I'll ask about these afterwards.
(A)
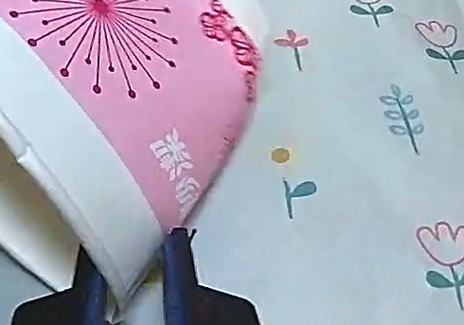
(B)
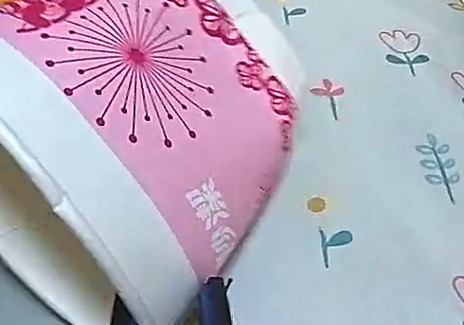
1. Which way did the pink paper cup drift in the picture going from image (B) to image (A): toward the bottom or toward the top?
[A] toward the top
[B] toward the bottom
A
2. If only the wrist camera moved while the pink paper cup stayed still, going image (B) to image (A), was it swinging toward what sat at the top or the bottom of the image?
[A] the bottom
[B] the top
A
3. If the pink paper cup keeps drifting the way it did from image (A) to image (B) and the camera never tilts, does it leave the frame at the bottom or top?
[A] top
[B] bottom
B
